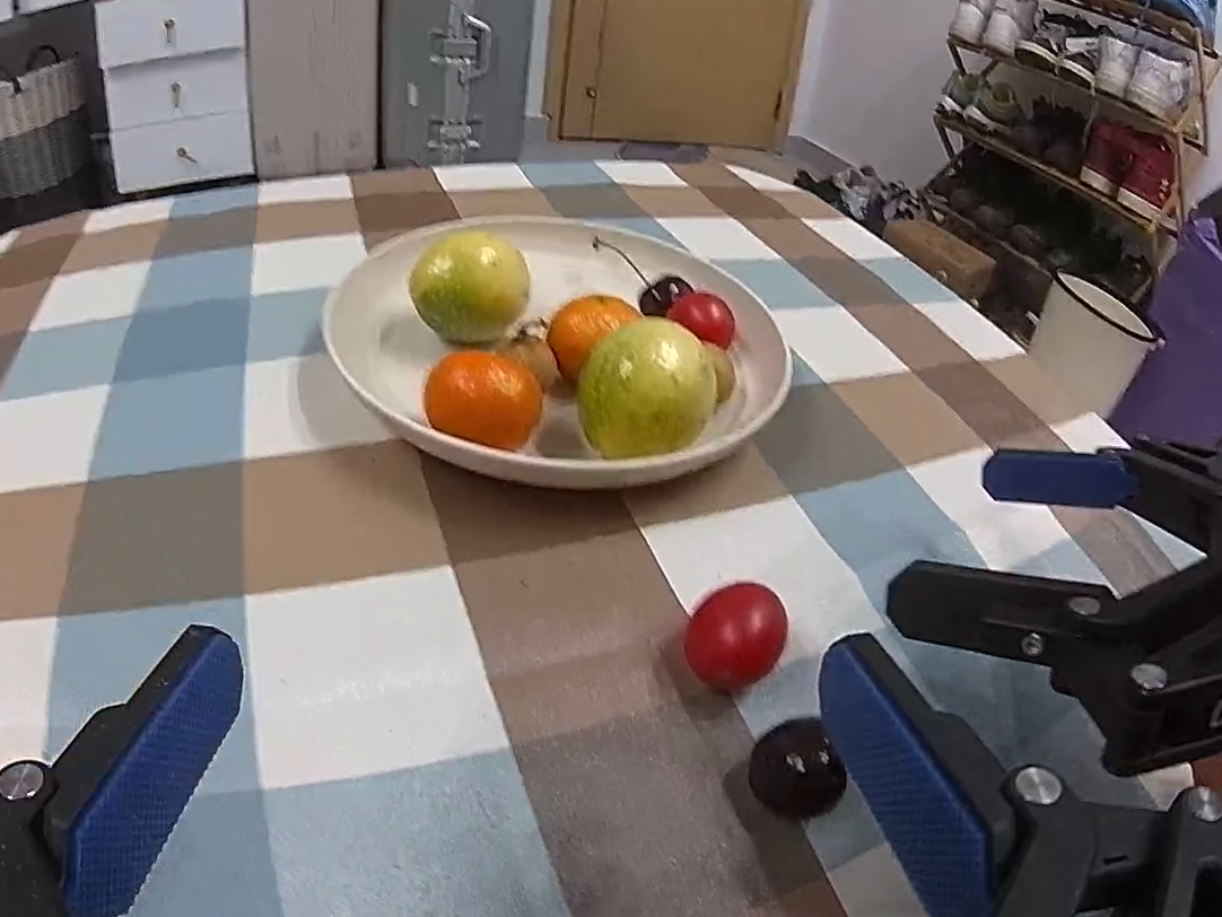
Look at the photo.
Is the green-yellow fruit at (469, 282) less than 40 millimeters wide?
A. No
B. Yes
A

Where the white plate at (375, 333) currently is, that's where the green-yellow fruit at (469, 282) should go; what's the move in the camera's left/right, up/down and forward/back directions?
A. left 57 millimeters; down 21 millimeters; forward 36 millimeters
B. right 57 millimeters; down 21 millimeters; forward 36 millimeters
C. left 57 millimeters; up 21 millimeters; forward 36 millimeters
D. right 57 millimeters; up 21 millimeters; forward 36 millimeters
A

